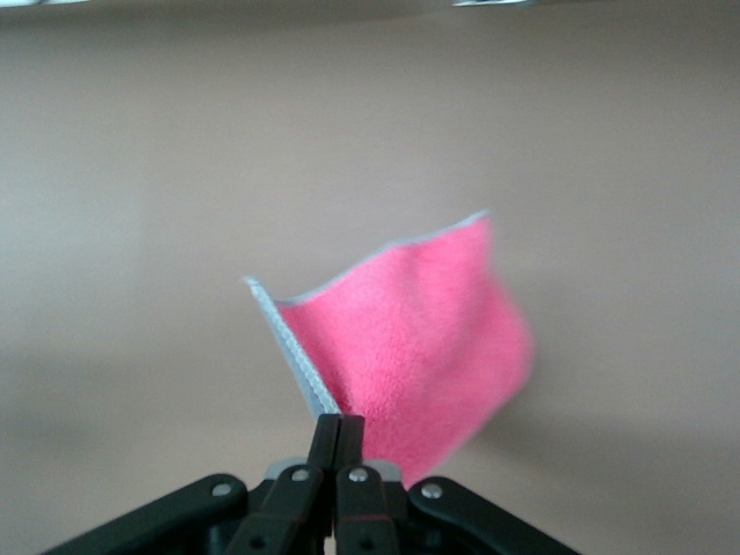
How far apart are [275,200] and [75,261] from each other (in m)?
0.30

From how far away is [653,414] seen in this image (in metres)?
0.43

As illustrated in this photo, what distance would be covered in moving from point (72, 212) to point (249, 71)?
1.026 feet

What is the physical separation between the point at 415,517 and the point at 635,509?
17.16 inches

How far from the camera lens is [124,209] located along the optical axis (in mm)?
591

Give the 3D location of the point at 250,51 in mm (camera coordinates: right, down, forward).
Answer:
(-156, -291, 566)

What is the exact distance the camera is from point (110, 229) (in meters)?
0.59

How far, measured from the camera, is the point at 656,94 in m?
0.45

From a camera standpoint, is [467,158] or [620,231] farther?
[467,158]

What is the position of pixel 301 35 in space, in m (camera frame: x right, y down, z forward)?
(-0.089, -0.303, 0.551)

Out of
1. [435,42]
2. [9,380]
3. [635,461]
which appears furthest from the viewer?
[9,380]

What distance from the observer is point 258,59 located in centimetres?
56.2

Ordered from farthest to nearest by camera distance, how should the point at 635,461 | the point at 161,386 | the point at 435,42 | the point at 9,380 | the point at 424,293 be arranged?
the point at 9,380
the point at 161,386
the point at 435,42
the point at 635,461
the point at 424,293

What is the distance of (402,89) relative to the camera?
0.52 m

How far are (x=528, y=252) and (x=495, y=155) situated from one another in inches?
4.41

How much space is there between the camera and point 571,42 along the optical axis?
475 mm

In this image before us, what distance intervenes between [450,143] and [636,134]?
0.619 ft

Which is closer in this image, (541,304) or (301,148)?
(541,304)

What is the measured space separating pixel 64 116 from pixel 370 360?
2.184 feet

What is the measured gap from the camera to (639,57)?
458mm

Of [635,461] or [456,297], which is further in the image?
[635,461]

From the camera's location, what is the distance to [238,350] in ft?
1.76

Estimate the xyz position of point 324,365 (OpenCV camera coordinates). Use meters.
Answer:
(-0.021, 0.038, 0.196)
